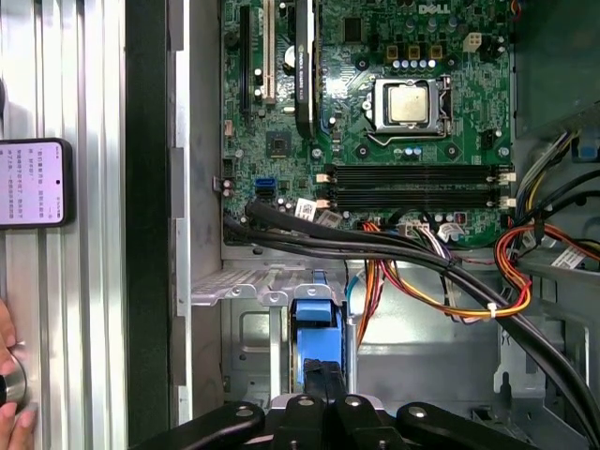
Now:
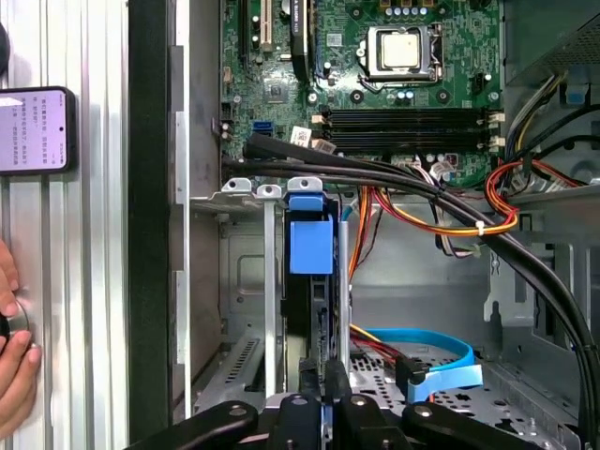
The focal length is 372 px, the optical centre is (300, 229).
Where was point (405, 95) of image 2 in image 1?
[413, 150]
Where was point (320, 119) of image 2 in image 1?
[325, 178]
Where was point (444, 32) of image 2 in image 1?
[453, 84]
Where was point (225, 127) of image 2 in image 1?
[226, 184]
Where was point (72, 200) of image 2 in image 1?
[70, 252]
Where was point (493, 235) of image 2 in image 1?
[505, 317]
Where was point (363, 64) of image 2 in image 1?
[369, 117]
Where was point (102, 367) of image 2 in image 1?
[102, 423]
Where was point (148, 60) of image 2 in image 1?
[146, 166]
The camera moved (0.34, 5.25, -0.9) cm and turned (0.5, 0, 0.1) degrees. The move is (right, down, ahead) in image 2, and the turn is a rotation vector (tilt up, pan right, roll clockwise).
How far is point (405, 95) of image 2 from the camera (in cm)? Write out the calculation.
In image 1: (413, 150)
Lens distortion: small
Corrected for the turn = (413, 150) rotated by (-0.5, 0, -0.1) degrees = (413, 153)
Disparity in y = 153 - 95 = 58 px
Pixels from centre = 153 - 229 = -76 px
Depth = (focal length × move down - pixels from centre × move ahead) / disparity = (372 × 5.25 - (-76) × (-0.9)) / 58 = (1953 - 68.4) / 58 = 1884.6 / 58 = 32.5 cm
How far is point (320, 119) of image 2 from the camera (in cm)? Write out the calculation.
In image 1: (325, 178)
Lens distortion: small
Corrected for the turn = (325, 178) rotated by (-0.5, 0, -0.1) degrees = (325, 181)
Disparity in y = 181 - 119 = 62 px
Pixels from centre = 181 - 229 = -48 px
Depth = (focal length × move down - pixels from centre × move ahead) / disparity = (372 × 5.25 - (-48) × (-0.9)) / 62 = (1953 - 43.2) / 62 = 1909.8 / 62 = 30.8 cm
